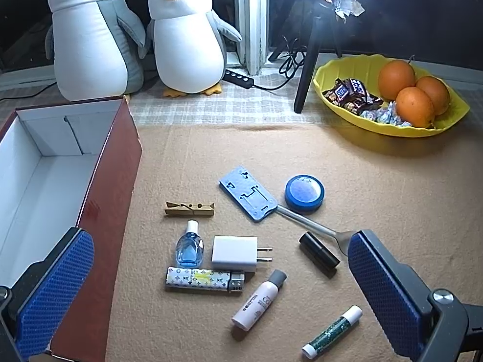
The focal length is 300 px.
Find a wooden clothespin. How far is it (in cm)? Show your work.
Pixel: (190, 208)
Opposite edges: (164, 208), (214, 210)
Apparent span = √((214 − 164)² + (210 − 208)²) = 50 px
True span ≈ 6.0 cm
Distance from the camera = focal length × true span / apparent span = 300 × 6.0 / 50 = 36.0 cm
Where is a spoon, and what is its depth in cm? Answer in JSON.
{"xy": [310, 225], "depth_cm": 33.5}
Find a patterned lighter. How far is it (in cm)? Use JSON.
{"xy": [205, 279], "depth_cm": 29.0}
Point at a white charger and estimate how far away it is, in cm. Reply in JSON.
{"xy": [236, 252], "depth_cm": 29.8}
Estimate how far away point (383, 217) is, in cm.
33.4
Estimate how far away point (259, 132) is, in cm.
45.9
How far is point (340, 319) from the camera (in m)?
0.243
